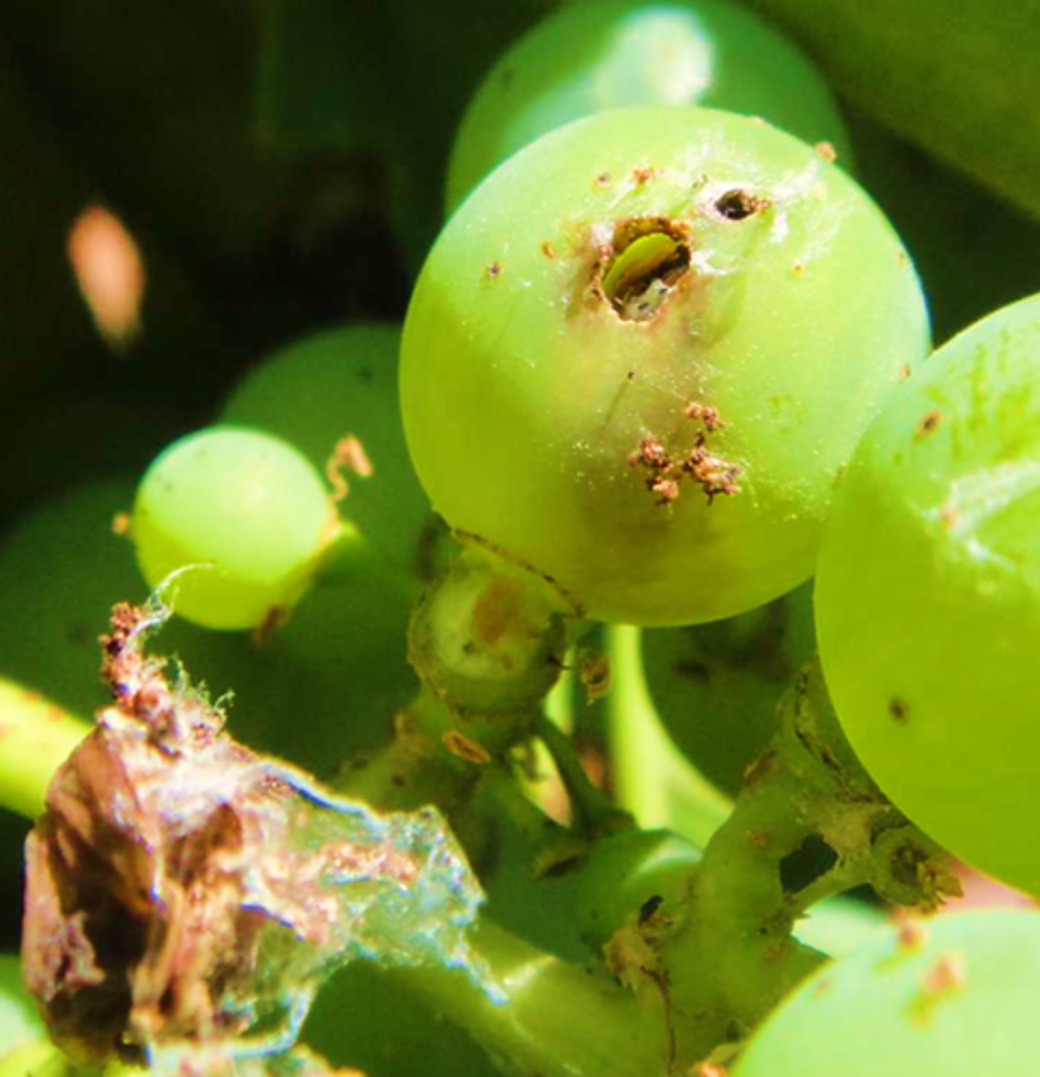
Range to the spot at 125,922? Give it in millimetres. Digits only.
70
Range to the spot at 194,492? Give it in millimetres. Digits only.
83
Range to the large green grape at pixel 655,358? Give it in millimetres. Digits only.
71
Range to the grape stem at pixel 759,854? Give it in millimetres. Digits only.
75
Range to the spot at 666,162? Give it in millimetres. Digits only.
73
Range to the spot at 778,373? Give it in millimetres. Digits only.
71
